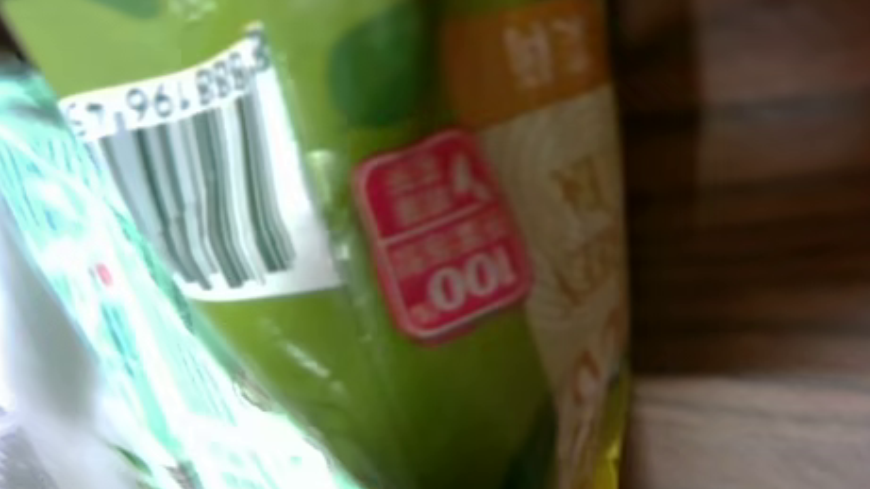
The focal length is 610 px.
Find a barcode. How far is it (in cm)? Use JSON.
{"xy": [202, 165], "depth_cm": 6.7}
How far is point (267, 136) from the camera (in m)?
0.063
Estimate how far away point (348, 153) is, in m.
0.062
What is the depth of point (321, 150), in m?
0.062
